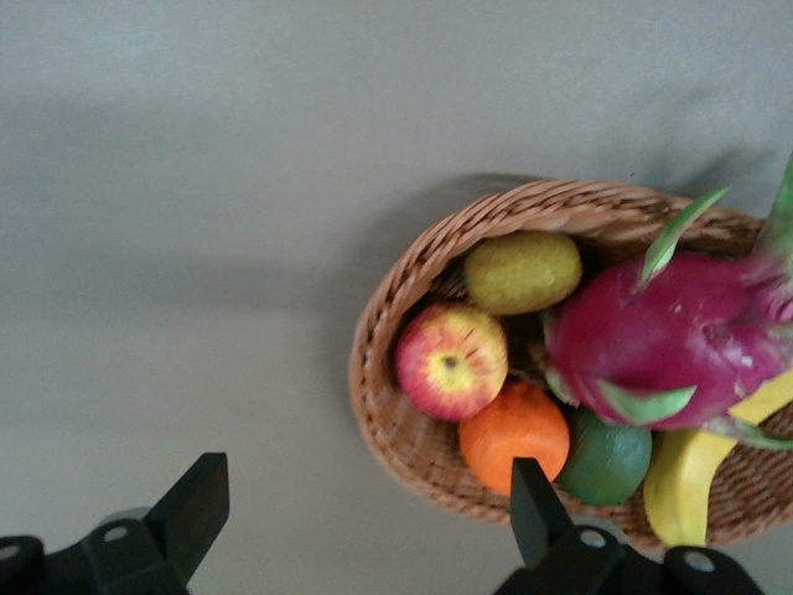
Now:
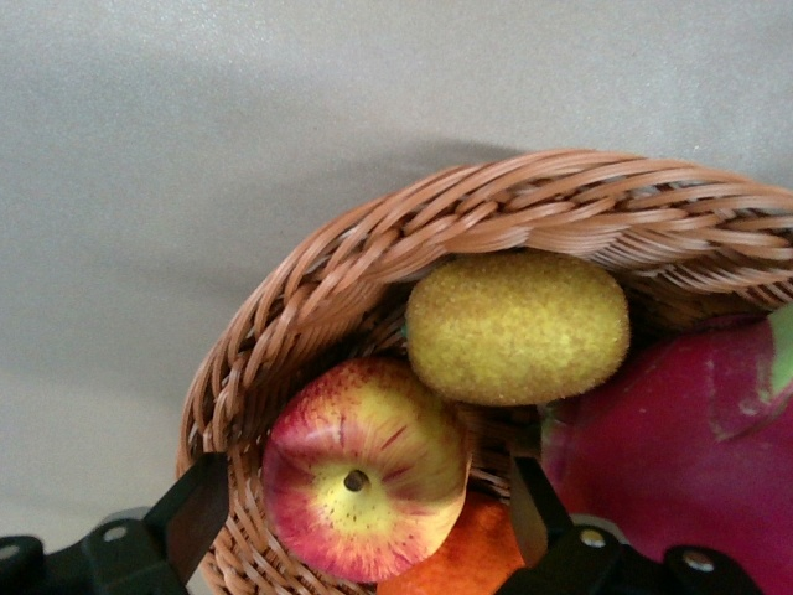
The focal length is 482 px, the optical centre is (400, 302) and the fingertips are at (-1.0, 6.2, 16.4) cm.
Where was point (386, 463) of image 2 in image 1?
[466, 348]
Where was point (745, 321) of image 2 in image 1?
[641, 252]
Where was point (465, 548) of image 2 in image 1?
[510, 403]
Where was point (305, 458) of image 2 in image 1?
[423, 353]
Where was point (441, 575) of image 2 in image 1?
[500, 416]
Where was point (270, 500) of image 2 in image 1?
[405, 379]
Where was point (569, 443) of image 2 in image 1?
[558, 327]
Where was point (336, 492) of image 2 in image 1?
[441, 369]
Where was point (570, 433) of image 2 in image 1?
[559, 322]
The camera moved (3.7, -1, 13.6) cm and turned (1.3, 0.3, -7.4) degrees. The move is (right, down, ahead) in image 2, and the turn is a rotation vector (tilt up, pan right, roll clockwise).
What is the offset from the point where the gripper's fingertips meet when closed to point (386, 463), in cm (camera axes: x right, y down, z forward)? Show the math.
Same point in image 1: (466, 348)
Lens distortion: small
Corrected for the turn = (466, 348) rotated by (-1.3, -0.3, 7.4) degrees = (456, 367)
Disparity in y = 367 - 463 = -96 px
Pixels from centre = 367 - 302 = 65 px
Depth = (focal length · move down - pixels from centre · move ahead) / disparity = (482 · (-1) - 65 · 13.6) / (-96) = (-482 - 884) / (-96) = -1366 / (-96) = 14.2 cm
Right of the camera = (x - centre x) · depth / focal length = (386 - 400) · 14.2 / 482 = -0.4 cm
Down from the camera = (y - centre y) · depth / focal length = (463 - 302) · 14.2 / 482 = 4.7 cm
Offset = (right, down, depth) - fingertips = (-0.4, 4.7, 14.2) - (-1.0, 6.2, 16.4) = (0.6, -1.5, -2.2) cm
Would closing now pinch that exact spot? maybe
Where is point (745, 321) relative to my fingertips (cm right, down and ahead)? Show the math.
Same point in image 1: (641, 252)
Lens distortion: small
Corrected for the turn = (641, 252) rotated by (-1.3, -0.3, 7.4) degrees = (641, 294)
Disparity in x = 641 - 745 = -104 px
Pixels from centre = 641 - 400 = 241 px
Depth = (focal length · move right - pixels from centre · move ahead) / disparity = (482 · 3.7 - 241 · 13.6) / (-104) = (1783.4 - 3277.6) / (-104) = -1494.2 / (-104) = 14.4 cm
Right of the camera = (x - centre x) · depth / focal length = (745 - 400) · 14.4 / 482 = 10.3 cm
Down from the camera = (y - centre y) · depth / focal length = (321 - 302) · 14.4 / 482 = 0.6 cm
Offset = (right, down, depth) - fingertips = (10.3, 0.6, 14.4) - (-1.0, 6.2, 16.4) = (11.3, -5.6, -2.0) cm
Would closing now pinch that exact spot? no
